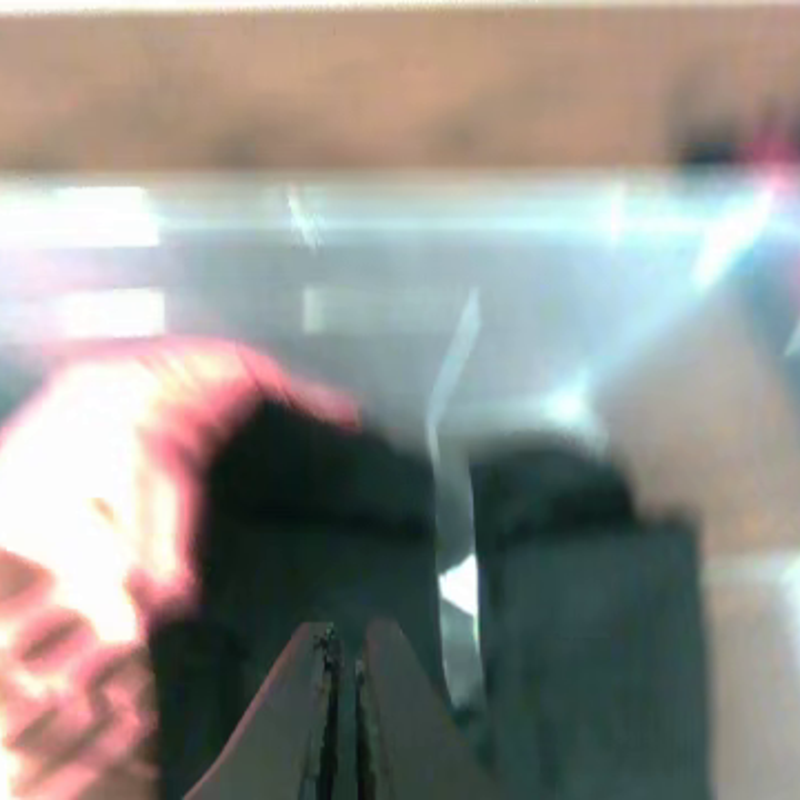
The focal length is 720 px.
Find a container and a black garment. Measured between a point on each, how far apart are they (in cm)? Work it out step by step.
Container: at (581, 303), depth ~ 23.0 cm
Black garment: at (590, 574), depth ~ 22.1 cm
Difference across the image ~ 8.4 cm
Depth difference = 23.0 - 22.1 = 0.9 cm
Total distance = sqrt(difference across the image**2 + depth difference**2) = sqrt(8.4**2 + 0.9**2) = 8.4 cm
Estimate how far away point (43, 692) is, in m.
0.189
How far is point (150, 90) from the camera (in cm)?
34.3
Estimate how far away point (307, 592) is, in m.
0.226
